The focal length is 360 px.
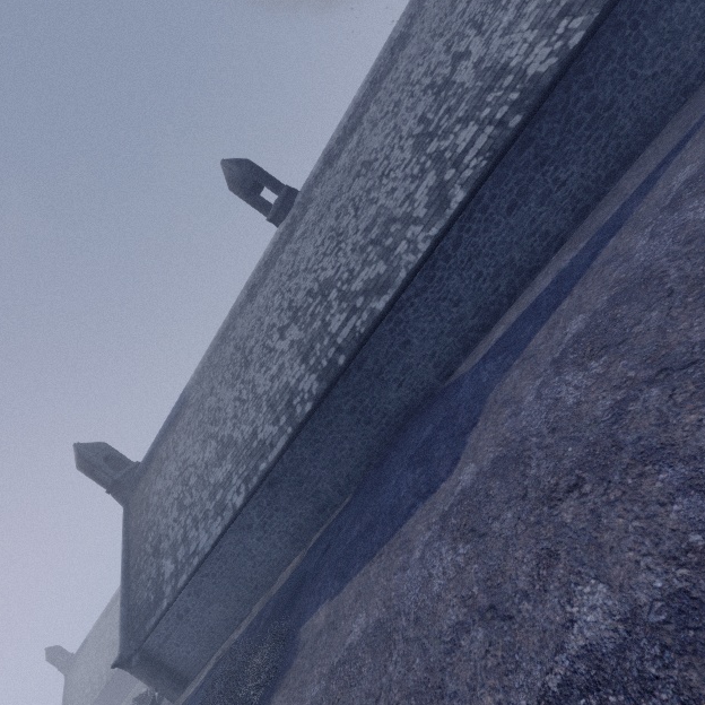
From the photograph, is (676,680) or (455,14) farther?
(455,14)

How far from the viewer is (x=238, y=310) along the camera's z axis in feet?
60.1

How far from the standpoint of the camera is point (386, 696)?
472 cm

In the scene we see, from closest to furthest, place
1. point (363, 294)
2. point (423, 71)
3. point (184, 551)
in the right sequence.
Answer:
point (363, 294) → point (423, 71) → point (184, 551)

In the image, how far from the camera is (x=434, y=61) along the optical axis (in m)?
12.2

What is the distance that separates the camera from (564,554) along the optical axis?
3.74 metres

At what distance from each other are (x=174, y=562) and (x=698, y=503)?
18481 mm

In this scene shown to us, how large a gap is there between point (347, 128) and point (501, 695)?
17.6m

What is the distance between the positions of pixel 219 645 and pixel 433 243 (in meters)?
18.5

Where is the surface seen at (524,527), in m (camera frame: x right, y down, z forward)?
(2.13, 2.15, 4.46)

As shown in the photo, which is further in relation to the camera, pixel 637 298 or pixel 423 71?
pixel 423 71

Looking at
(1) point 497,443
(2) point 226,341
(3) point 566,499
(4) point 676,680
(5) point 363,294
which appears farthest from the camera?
(2) point 226,341

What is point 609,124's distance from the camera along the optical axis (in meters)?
8.82

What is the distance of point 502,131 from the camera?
9.29m

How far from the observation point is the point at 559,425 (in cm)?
509

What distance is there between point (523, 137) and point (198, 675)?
2341 centimetres

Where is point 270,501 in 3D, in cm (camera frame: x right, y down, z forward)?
(-301, 545, 1335)

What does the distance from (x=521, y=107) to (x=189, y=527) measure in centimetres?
1900

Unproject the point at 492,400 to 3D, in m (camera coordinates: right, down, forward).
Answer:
(2.90, 0.99, 7.50)

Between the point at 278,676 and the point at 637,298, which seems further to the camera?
the point at 278,676

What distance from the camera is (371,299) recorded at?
1122cm

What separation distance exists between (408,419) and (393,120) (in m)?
10.7

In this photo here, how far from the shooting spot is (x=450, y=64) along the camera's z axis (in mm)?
11509
